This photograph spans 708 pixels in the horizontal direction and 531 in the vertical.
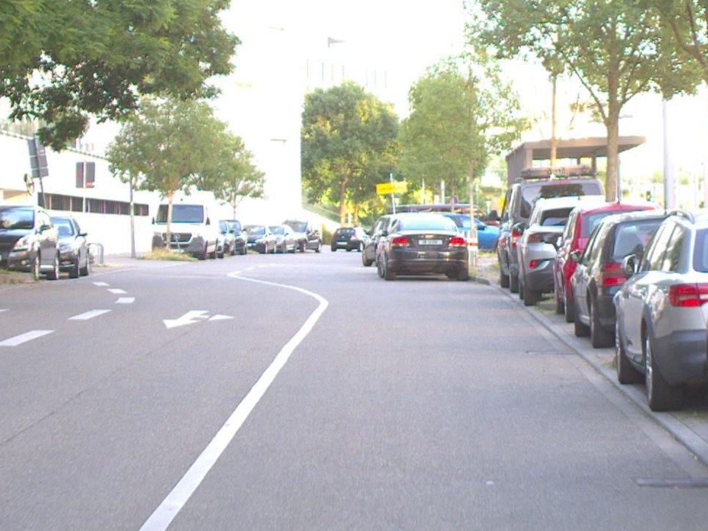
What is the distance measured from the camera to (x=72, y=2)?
3609 cm

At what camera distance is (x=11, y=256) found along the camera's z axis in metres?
44.8

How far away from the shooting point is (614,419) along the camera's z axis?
18227 mm

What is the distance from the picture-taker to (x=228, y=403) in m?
19.2

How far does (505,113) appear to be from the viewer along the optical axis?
2974 inches

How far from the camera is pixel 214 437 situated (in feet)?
55.0

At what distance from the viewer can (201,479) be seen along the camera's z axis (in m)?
14.3

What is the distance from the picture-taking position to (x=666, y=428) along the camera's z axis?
1762cm
